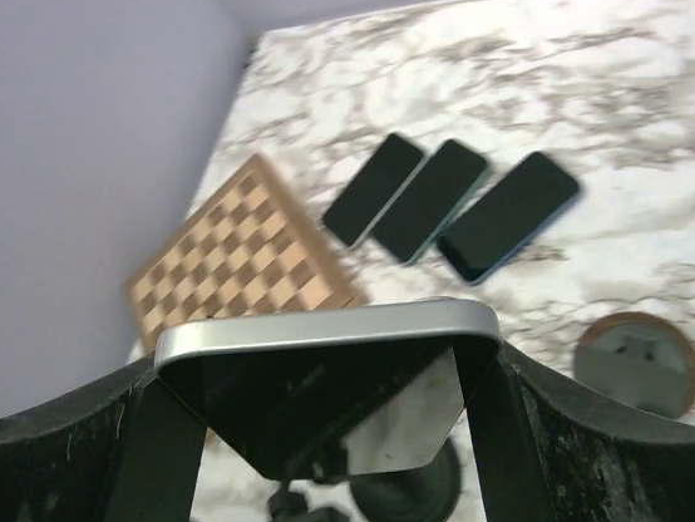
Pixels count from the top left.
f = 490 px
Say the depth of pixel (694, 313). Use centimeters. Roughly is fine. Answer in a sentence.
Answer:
Pixel (694, 313) appears at a camera distance of 39 centimeters.
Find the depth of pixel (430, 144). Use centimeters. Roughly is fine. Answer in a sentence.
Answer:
The distance between the lens and pixel (430, 144) is 58 centimeters.
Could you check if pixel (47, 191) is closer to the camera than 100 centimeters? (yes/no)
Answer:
yes
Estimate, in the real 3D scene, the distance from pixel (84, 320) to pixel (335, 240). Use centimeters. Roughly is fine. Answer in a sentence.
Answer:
Pixel (335, 240) lies at a distance from pixel (84, 320) of about 39 centimeters.
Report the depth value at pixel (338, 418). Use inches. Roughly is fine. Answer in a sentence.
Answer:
The depth of pixel (338, 418) is 5 inches.
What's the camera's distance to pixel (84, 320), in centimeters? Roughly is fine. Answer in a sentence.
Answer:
In camera coordinates, pixel (84, 320) has a depth of 70 centimeters.
